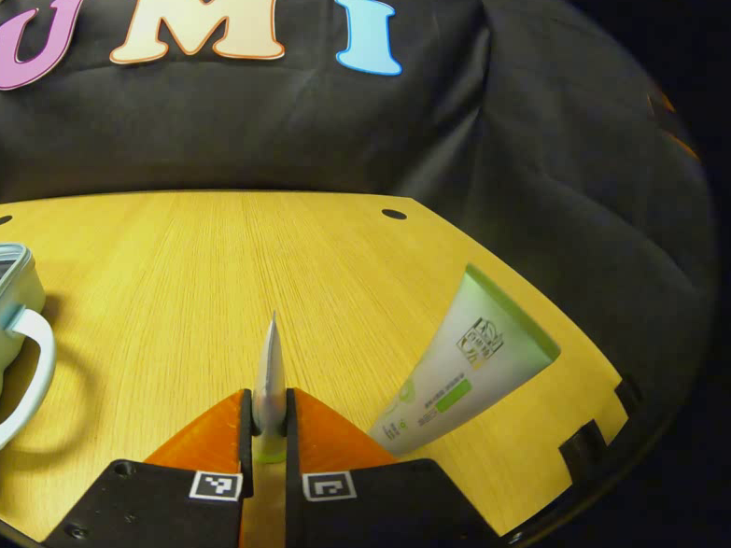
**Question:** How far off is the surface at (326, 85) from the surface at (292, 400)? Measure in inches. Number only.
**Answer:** 24.7

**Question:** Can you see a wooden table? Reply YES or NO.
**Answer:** YES

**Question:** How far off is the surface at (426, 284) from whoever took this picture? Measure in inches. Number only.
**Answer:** 15.2

